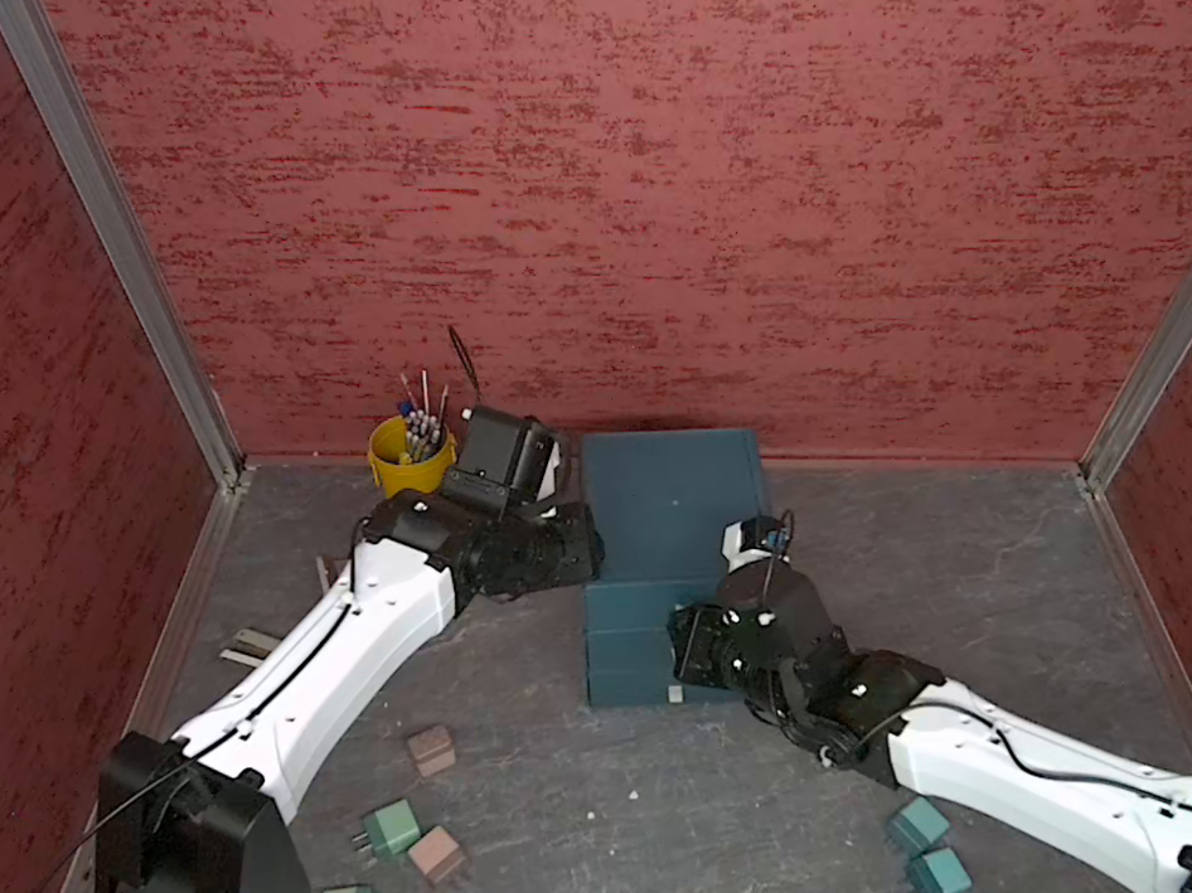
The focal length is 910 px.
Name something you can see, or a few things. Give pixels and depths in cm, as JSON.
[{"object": "pens in bucket", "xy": [424, 423], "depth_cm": 103.4}]
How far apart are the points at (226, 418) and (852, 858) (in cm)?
94.9
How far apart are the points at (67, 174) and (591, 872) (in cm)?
87.3
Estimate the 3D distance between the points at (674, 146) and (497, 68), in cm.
18.7
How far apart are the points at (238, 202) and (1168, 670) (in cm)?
119.0
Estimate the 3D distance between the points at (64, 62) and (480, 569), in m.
0.69
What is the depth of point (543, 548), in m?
0.73
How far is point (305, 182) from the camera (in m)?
0.96
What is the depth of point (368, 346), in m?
1.13
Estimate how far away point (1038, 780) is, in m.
0.51
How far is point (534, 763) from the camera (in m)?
0.96
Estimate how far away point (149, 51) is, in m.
0.86
